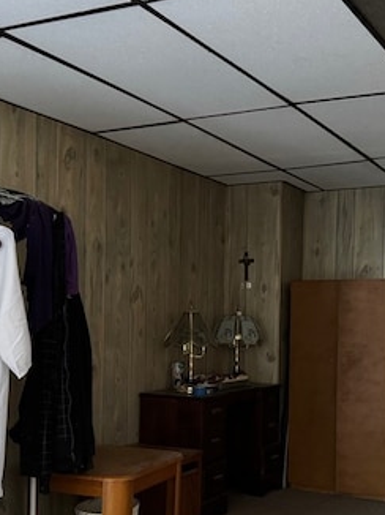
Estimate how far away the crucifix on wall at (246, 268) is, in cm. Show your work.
Edge pixels: (246, 250), (246, 289)
Real span ≈ 29.9 cm
Span in the image = 289 − 250 = 39 px
Focal length ≈ 740 px
Depth = focal length × real span / span in the image = 740 × 29.9 / 39 = 567.3 cm
